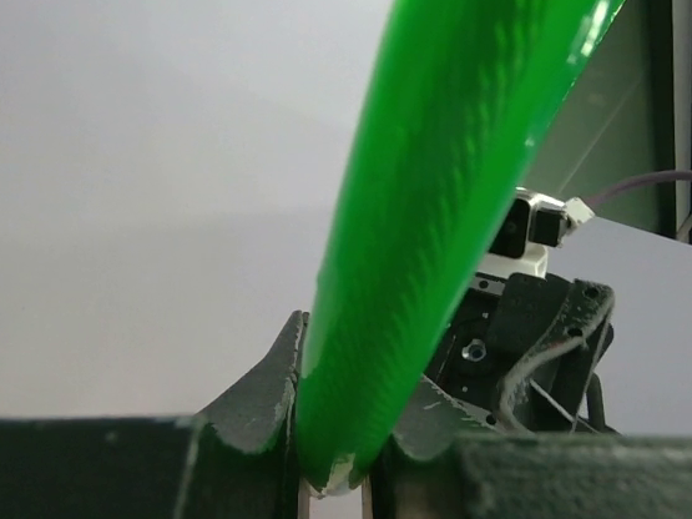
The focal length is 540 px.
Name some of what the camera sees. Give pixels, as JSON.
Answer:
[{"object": "translucent green cable lock", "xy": [449, 179]}]

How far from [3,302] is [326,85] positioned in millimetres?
531

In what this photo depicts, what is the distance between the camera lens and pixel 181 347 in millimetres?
834

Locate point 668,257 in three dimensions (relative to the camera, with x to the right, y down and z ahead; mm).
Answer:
(573, -4, 961)

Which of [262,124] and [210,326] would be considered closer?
[262,124]

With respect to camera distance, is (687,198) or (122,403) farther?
(687,198)

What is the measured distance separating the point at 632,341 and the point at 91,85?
0.901m

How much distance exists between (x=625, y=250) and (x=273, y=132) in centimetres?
66.8

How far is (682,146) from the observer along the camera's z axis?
2243mm

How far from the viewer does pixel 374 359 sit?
0.077 metres

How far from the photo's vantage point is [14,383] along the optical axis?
68.5cm

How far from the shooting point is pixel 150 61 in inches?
25.34

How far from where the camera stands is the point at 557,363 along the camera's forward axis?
0.294 meters

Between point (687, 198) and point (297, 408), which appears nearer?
point (297, 408)

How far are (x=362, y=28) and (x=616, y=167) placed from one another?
5.379 ft

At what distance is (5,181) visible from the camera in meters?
0.592

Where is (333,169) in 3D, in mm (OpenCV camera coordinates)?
(-21, -151, 896)

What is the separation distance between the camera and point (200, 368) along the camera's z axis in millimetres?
875
